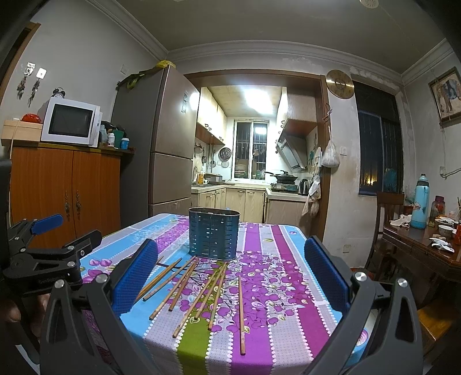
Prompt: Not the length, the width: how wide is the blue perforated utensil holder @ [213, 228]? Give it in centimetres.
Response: 14 centimetres

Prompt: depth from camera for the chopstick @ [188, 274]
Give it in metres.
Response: 0.40 metres

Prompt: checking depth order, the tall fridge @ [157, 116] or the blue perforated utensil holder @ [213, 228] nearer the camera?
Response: the blue perforated utensil holder

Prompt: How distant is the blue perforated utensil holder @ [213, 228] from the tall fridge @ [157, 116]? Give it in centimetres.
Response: 96 centimetres

